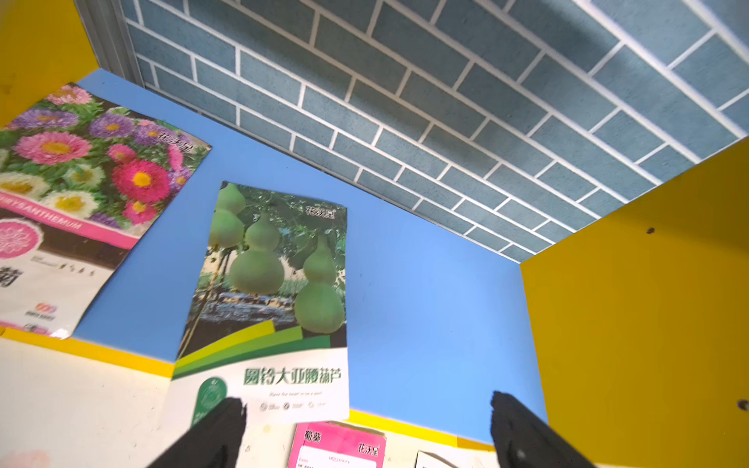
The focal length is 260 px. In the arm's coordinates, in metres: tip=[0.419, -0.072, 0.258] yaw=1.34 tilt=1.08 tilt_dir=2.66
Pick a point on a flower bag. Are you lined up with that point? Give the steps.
Flower bag: at (80, 162)
Spot straight below the gripper: (302, 411)
Error right in the image ≈ -0.182 m
Error up in the image ≈ 0.148 m
Image right, in the arm's axes = (cos(yaw), sin(yaw)) = (cos(1.34), sin(1.34)) = (0.229, 0.973)
Image up, in the arm's axes = (-sin(yaw), cos(yaw)) = (-0.973, 0.229)
Move = error right × image right + error up × image up = -0.182 × (0.229, 0.973) + 0.148 × (-0.973, 0.229) = (-0.186, -0.143) m
Target = tip + move = (0.419, -0.072) + (-0.186, -0.143) = (0.233, -0.215) m
Length of the move = √((-0.186)² + (-0.143)²) = 0.235 m
Lined up (within 0.02 m)? 0.235 ≥ 0.02, so no
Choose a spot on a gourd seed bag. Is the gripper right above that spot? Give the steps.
Gourd seed bag: at (275, 283)
Spot straight below the gripper: (302, 411)
Error right in the image ≈ -0.031 m
Error up in the image ≈ 0.081 m
Image right, in the arm's axes = (cos(yaw), sin(yaw)) = (cos(1.34), sin(1.34)) = (0.229, 0.973)
Image up, in the arm's axes = (-sin(yaw), cos(yaw)) = (-0.973, 0.229)
Move = error right × image right + error up × image up = -0.031 × (0.229, 0.973) + 0.081 × (-0.973, 0.229) = (-0.086, -0.012) m
Target = tip + move = (0.419, -0.072) + (-0.086, -0.012) = (0.333, -0.084) m
Length of the move = √((-0.086)² + (-0.012)²) = 0.087 m
Lined up (within 0.02 m)? 0.087 ≥ 0.02, so no
